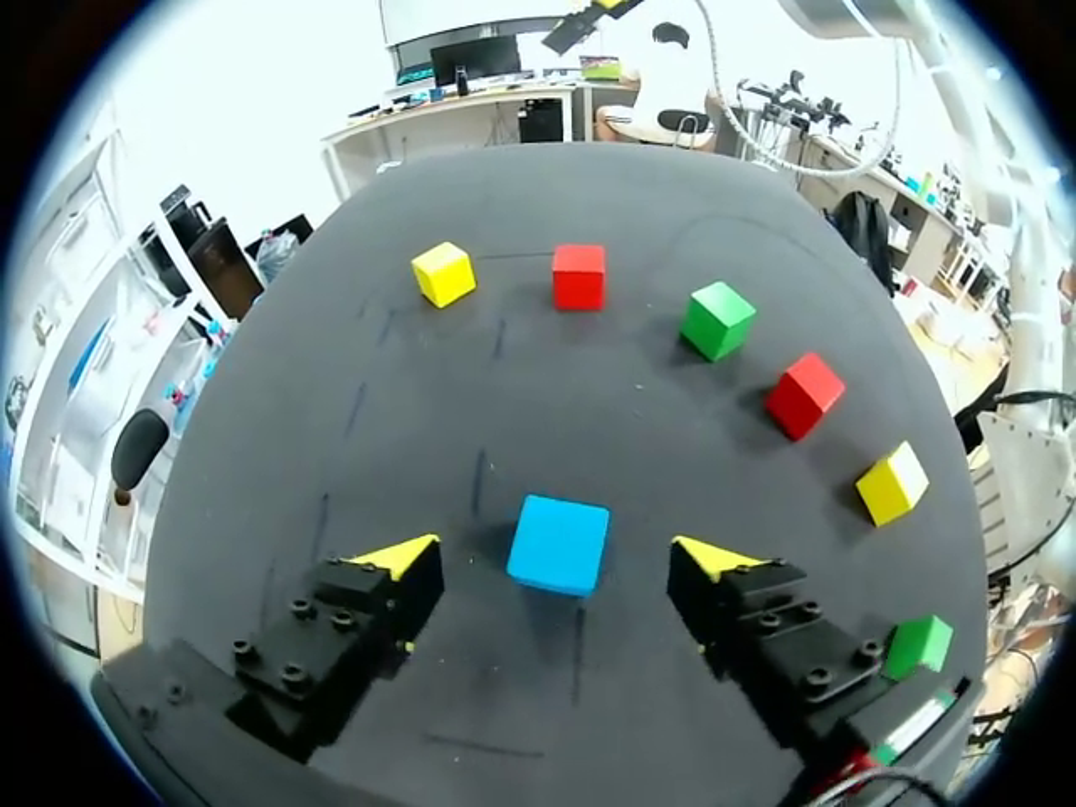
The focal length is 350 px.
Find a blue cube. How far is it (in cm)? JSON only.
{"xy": [559, 542], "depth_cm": 11.5}
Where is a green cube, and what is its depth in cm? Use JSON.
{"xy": [718, 318], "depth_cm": 17.0}
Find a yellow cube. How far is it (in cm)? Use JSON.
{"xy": [443, 269], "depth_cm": 20.7}
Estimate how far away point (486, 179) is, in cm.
36.4
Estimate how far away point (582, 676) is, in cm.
11.1
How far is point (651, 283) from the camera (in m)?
0.23
